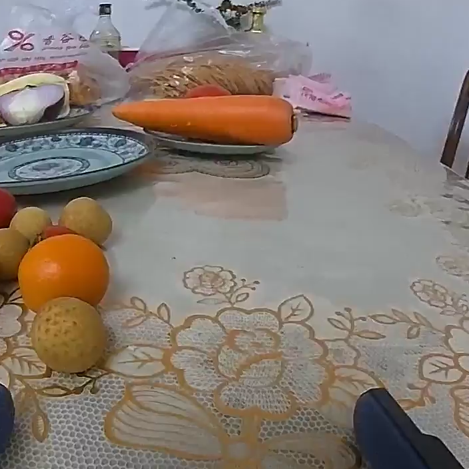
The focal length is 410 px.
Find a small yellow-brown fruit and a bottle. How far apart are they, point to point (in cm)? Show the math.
Small yellow-brown fruit: pixel (65, 331), depth ≈ 12.0 cm
Bottle: pixel (106, 37), depth ≈ 85.9 cm
Gap in the image plane ≈ 60.6 cm
Depth gap = 85.9 − 12.0 = 73.9 cm
Distance = √(gap in the image plane² + depth gap²) = √(60.6² + 73.9²) = 95.6 cm
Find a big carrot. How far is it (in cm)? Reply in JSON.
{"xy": [217, 118], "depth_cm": 34.2}
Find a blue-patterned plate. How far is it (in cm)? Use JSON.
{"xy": [77, 157], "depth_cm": 34.0}
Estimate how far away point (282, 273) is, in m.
0.19
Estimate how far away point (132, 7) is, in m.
1.08
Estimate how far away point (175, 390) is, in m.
0.13
